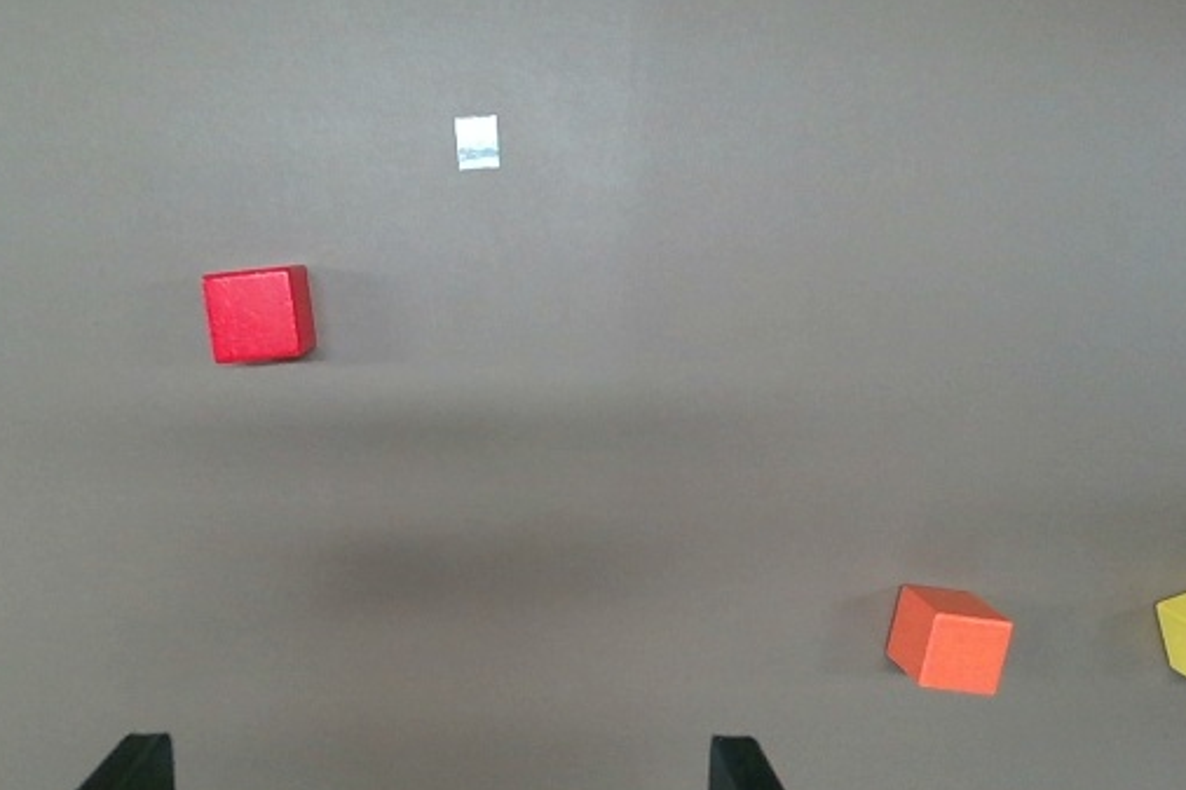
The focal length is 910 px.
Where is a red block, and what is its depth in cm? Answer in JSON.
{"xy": [256, 310], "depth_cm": 49.4}
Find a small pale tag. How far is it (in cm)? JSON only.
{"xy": [476, 144], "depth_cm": 53.4}
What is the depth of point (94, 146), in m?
0.527
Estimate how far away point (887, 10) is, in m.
0.528
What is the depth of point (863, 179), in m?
0.544
